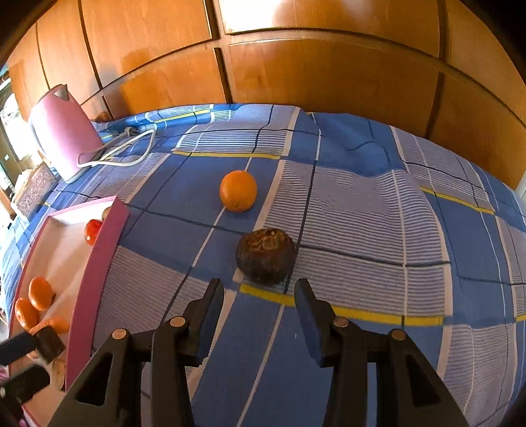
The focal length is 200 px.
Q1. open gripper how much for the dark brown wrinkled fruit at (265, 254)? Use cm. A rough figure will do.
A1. 4 centimetres.

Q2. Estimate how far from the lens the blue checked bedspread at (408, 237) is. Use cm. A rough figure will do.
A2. 15 centimetres.

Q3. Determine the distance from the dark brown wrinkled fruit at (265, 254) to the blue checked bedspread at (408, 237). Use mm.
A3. 130 millimetres.

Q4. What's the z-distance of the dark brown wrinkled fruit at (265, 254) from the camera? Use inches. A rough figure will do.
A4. 5 inches.

